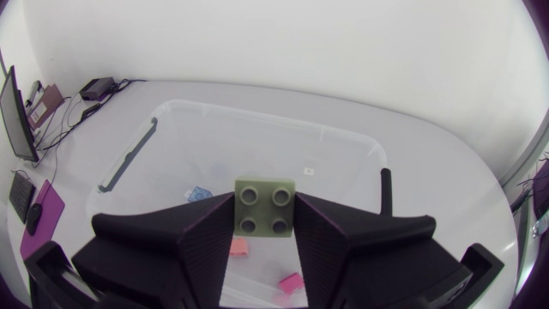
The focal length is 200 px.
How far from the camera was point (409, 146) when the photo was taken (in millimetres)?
403

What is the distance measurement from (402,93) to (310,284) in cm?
57.8

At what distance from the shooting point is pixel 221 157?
27.2 cm

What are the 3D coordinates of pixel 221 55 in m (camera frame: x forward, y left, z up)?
(0.529, 0.134, 0.266)

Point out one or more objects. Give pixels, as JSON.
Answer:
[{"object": "clear plastic container", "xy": [283, 150]}]

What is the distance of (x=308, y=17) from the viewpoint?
39.1 cm

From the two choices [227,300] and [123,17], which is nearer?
[227,300]

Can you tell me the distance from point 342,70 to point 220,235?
51.5 cm

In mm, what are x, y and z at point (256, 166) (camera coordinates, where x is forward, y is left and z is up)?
(260, 14, -30)

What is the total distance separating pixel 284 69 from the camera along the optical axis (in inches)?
20.53

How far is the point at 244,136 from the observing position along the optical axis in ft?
0.762

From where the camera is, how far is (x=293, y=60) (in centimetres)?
49.2

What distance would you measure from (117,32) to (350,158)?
88.0 centimetres

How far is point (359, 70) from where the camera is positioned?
454mm

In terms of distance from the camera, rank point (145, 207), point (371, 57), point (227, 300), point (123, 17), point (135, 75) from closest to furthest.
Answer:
1. point (227, 300)
2. point (145, 207)
3. point (371, 57)
4. point (123, 17)
5. point (135, 75)

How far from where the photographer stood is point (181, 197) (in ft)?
1.099

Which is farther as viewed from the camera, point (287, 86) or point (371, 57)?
point (287, 86)

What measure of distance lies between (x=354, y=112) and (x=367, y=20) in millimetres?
249
